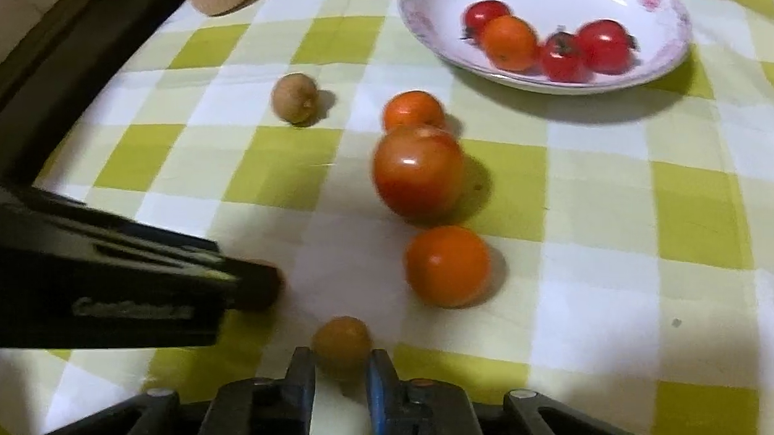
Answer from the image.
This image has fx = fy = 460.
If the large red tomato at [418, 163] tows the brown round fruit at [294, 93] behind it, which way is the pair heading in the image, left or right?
Right.
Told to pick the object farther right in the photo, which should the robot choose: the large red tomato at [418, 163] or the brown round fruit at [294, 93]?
The large red tomato.
